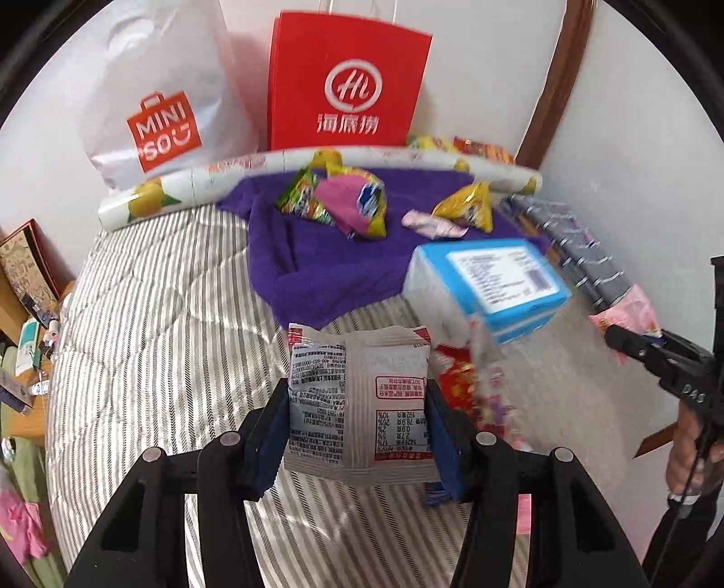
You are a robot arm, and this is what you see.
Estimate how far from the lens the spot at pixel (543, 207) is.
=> 43.7 centimetres.
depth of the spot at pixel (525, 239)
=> 31.3 centimetres.
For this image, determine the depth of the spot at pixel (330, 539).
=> 13.0 centimetres.
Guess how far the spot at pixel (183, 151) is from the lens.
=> 26.1 centimetres.
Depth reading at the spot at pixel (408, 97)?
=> 33.4 centimetres.
